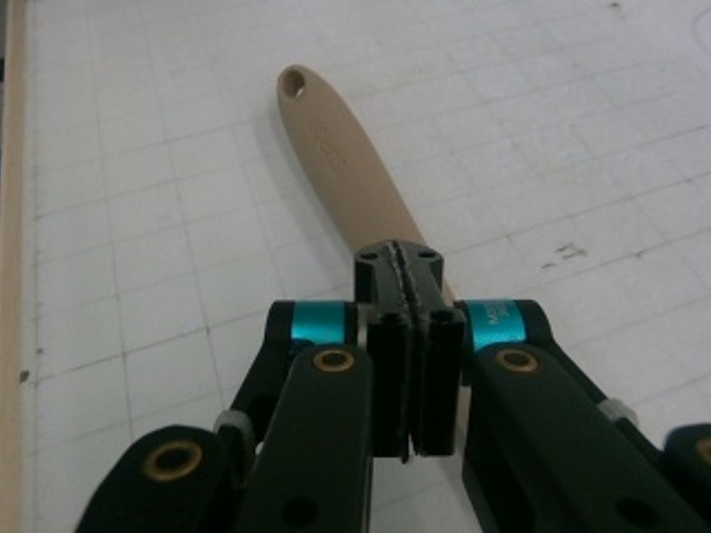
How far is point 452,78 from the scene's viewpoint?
0.641 feet

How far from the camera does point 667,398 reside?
0.419 feet

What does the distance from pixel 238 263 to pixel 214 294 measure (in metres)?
0.012

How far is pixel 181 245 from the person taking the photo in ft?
0.498

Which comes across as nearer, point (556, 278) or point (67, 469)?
point (67, 469)

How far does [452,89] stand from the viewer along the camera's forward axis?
0.192 metres

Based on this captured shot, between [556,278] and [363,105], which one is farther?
[363,105]

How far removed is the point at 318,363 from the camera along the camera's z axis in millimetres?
63

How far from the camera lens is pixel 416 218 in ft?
0.518

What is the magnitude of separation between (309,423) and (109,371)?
0.324ft

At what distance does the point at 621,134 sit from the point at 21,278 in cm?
21.1

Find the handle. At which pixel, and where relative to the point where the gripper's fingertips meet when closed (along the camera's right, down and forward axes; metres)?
(334, 156), offset (-0.013, -0.040, 0.036)

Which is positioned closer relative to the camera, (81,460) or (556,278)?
(81,460)

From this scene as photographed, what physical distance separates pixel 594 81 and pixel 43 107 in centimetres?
22.0

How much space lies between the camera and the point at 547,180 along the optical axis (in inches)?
6.58

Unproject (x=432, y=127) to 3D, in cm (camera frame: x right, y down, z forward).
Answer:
(2.8, -5.2, 18.0)

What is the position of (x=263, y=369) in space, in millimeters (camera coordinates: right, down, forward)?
(-14, 16, 72)

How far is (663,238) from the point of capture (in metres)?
0.155
